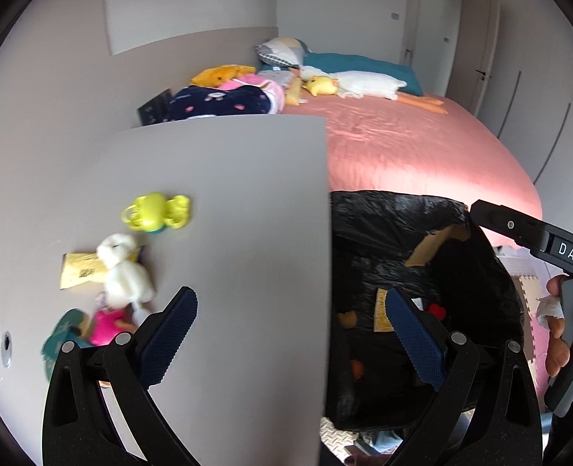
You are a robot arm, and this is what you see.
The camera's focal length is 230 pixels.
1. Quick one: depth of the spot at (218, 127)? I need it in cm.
about 39.7 centimetres
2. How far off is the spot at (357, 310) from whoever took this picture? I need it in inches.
about 17.9 inches
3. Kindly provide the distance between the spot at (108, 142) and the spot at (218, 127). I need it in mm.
about 294 millimetres
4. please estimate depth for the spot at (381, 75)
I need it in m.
about 1.246 metres
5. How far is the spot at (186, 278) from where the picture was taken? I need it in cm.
about 20.0 centimetres
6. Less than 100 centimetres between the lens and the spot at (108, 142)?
yes
